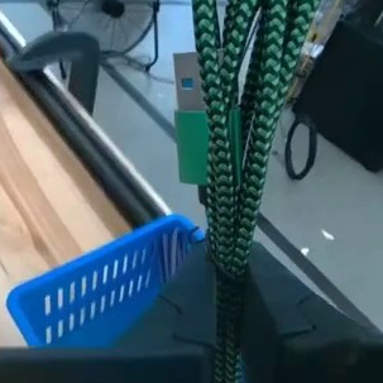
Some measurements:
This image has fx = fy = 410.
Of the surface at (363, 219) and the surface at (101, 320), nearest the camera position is the surface at (101, 320).
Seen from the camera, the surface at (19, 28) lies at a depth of 7.3 feet.
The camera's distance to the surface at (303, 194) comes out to 6.0 feet.
